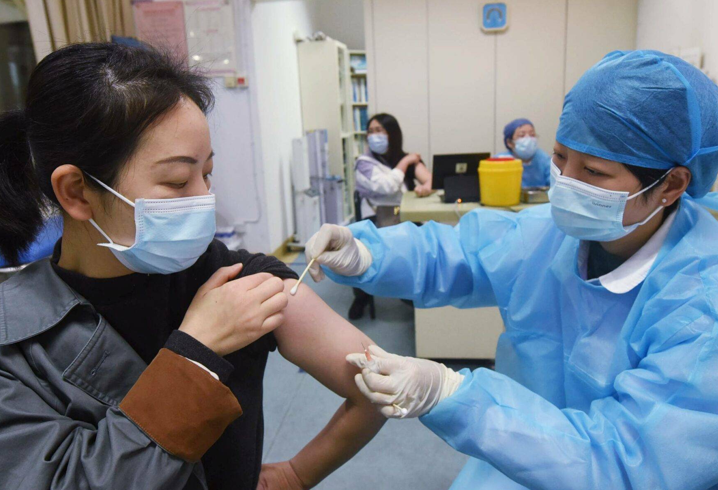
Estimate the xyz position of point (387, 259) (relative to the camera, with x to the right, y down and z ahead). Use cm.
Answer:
(7, 4, 141)

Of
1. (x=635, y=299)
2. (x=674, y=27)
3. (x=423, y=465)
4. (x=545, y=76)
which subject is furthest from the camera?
(x=545, y=76)

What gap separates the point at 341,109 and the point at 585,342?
5.47m

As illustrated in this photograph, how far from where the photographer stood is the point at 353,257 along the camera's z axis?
4.53 feet

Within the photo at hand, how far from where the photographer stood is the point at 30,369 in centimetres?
76

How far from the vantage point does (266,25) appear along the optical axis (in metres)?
4.98

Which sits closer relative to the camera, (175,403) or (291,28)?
(175,403)

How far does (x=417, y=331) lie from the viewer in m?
2.97

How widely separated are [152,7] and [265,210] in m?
1.81

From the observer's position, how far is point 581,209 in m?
1.12

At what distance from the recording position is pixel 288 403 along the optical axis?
2.64 metres

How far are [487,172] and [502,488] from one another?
181cm

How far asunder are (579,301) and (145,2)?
437 cm

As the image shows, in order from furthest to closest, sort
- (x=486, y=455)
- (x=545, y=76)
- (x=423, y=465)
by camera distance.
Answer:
1. (x=545, y=76)
2. (x=423, y=465)
3. (x=486, y=455)

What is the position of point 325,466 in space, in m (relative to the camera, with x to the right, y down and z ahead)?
(-0.07, 0.43, 1.08)

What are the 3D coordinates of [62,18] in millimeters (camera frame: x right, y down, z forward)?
(-1798, -1369, 3386)

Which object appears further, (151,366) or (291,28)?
(291,28)

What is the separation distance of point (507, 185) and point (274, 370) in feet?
4.94

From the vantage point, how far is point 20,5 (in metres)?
3.36

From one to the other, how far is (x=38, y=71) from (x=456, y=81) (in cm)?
425

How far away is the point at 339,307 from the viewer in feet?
13.0

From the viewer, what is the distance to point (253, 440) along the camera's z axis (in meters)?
0.98

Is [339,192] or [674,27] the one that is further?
[339,192]
